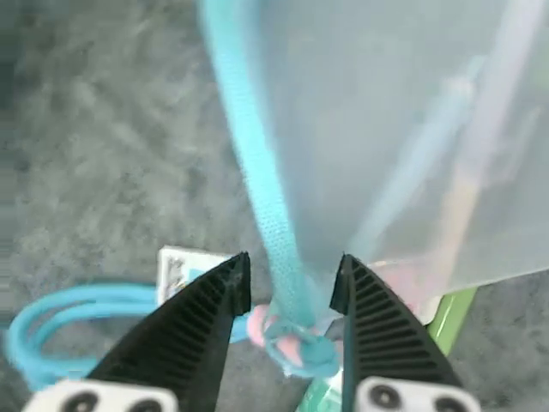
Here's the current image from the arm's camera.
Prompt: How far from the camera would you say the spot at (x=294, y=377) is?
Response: 17.6 cm from the camera.

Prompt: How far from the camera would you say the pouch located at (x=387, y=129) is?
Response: 14.3 cm from the camera.

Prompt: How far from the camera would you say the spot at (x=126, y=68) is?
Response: 13.3 cm from the camera.

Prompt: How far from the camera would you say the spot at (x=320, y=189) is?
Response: 14.9 cm from the camera.

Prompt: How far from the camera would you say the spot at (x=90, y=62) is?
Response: 13.2 cm from the camera.

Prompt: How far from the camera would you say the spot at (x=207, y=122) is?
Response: 13.9 cm from the camera.

